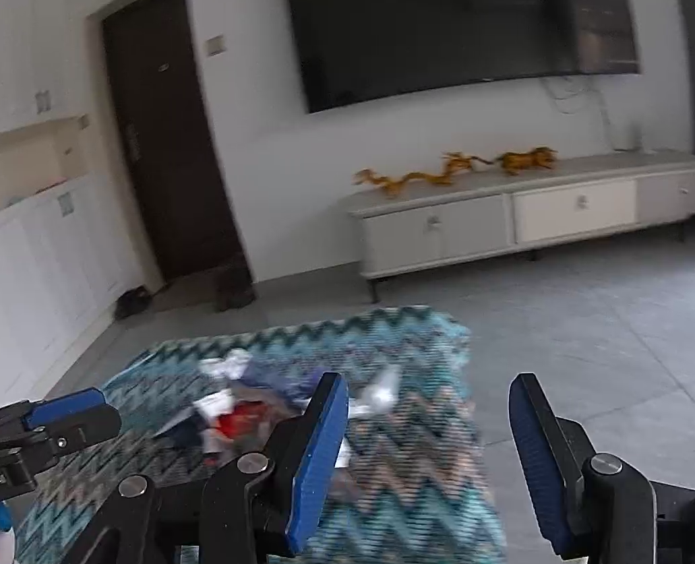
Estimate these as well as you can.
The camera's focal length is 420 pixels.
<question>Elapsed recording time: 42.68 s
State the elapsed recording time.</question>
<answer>42.68 s</answer>
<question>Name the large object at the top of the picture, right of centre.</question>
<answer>It is a large dark flat-screen TV mounted on the wall.</answer>
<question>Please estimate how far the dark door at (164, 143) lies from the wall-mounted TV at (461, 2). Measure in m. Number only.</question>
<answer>2.01</answer>
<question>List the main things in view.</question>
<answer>TV, low cabinet, orange figurines, door, patterned cloth, crumpled items, shoes, gripper</answer>
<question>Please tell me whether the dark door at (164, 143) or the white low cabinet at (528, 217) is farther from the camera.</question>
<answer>dark door</answer>
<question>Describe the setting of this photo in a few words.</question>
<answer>a living room with a grey tiled floor</answer>
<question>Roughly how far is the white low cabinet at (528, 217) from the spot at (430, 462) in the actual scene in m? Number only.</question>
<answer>1.43</answer>
